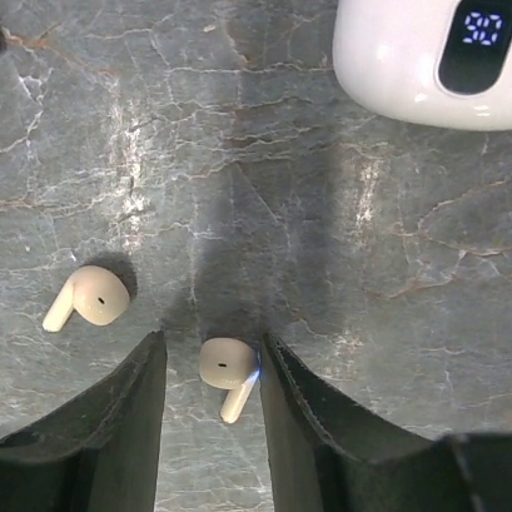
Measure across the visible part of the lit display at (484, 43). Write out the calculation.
Real span ≈ 1.2 cm
Opposite edges: (450, 33), (507, 50)
Apparent span = √((507 − 450)² + (50 − 33)²) = 59 px
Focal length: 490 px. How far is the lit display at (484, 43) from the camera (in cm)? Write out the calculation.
Distance from the camera = focal length × real span / apparent span = 490 × 1.2 / 59 = 10.0 cm
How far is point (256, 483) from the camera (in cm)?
17.3
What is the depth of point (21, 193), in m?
0.143
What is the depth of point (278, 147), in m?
0.130
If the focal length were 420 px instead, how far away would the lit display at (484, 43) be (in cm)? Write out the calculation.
Distance from the camera = focal length × real span / apparent span = 420 × 1.2 / 59 = 8.5 cm
